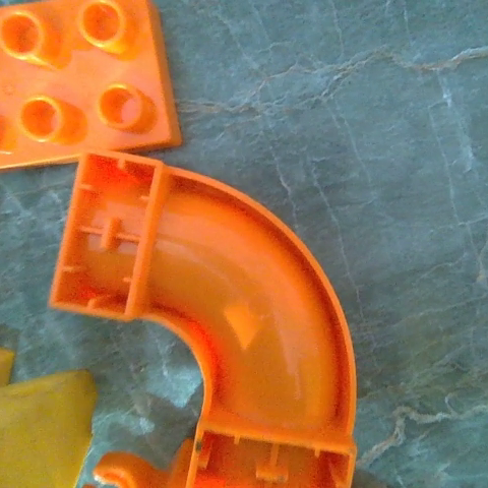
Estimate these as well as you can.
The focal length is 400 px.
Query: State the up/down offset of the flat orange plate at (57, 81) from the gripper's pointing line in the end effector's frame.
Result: 2.6 inches up
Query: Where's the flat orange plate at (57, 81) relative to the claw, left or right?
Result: left
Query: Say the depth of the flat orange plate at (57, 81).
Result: 3.3 inches
